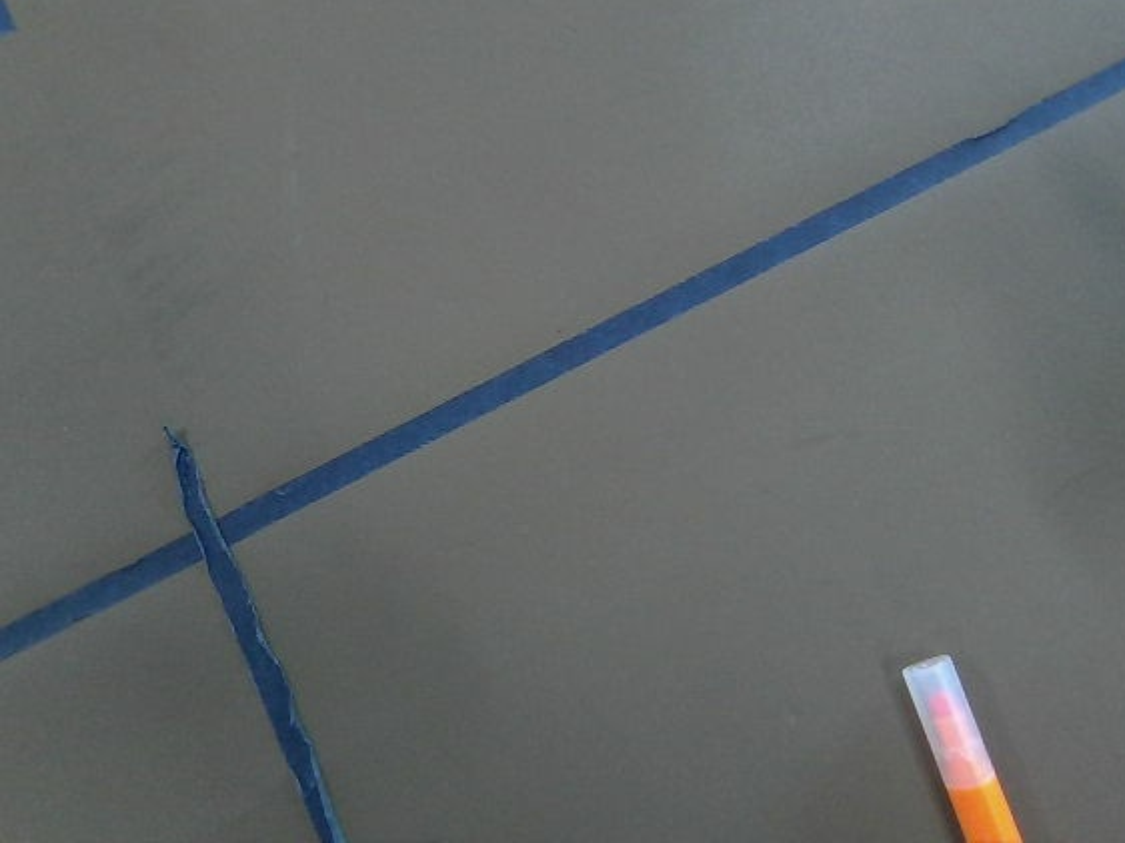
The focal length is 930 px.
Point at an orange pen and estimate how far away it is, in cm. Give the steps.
Location: (967, 763)
Edges: (936, 765), (985, 746)
Size in pixels = sqrt((985 - 936)^2 + (765 - 746)^2) = 53 px
Actual size ≈ 1.6 cm
Depth = focal length * actual size / size in pixels = 930 * 1.6 / 53 = 28.1 cm
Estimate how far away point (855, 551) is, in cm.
30.1
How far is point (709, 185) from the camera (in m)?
0.327
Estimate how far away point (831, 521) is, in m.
0.303
